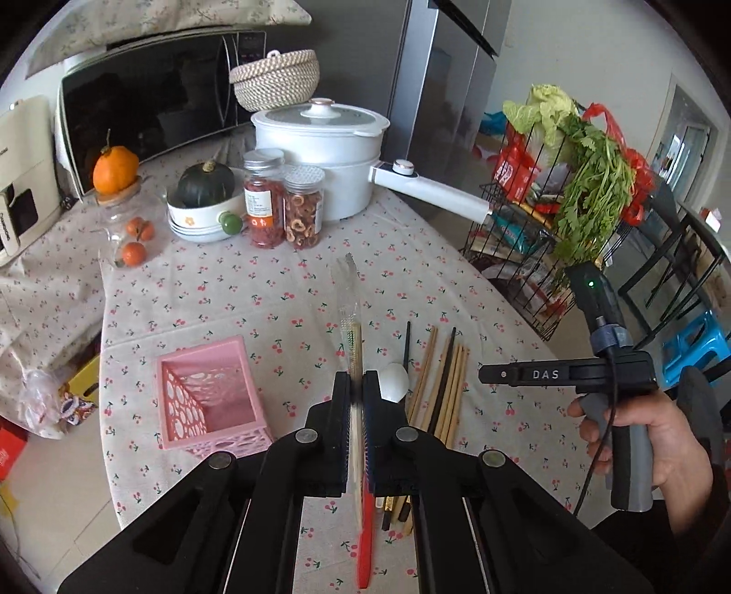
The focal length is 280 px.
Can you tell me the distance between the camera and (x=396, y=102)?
0.532 meters

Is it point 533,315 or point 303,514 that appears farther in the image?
point 533,315

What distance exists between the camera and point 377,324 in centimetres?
35.8

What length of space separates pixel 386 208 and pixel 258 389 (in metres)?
0.427

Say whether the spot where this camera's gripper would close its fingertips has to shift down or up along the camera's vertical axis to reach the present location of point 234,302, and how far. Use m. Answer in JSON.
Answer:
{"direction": "up", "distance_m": 0.042}

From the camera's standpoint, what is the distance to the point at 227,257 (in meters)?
0.399

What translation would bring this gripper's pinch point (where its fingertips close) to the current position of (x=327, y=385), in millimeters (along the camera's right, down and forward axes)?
(-32, 49, 165)

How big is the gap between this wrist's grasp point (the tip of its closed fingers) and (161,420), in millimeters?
144

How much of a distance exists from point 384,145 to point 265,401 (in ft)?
2.116

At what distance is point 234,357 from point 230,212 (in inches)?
10.29

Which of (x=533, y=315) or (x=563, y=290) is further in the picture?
(x=533, y=315)

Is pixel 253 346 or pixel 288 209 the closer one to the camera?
pixel 253 346

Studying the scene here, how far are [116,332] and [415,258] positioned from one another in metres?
0.477

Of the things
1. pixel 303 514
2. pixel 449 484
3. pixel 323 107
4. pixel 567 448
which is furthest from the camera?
pixel 323 107

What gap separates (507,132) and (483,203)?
0.189 m

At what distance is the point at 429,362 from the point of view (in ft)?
1.070

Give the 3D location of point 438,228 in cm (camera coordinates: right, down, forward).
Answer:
(32.6, -32.1, 105.7)

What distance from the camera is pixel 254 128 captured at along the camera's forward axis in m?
0.600

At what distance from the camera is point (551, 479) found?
0.223 metres

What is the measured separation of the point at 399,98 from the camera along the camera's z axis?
0.521 metres

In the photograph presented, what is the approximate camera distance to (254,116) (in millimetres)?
370

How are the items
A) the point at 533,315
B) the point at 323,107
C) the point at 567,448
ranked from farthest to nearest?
the point at 533,315, the point at 323,107, the point at 567,448

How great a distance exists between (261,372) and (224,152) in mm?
574

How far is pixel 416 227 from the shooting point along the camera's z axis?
51.8 centimetres

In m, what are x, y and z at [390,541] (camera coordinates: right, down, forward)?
(0.031, 0.214, 0.190)

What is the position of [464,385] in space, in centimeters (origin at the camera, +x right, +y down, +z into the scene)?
(12.9, 9.3, 31.2)

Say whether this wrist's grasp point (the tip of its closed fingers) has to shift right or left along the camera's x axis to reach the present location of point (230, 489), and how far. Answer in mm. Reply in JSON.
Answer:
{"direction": "left", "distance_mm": 33}
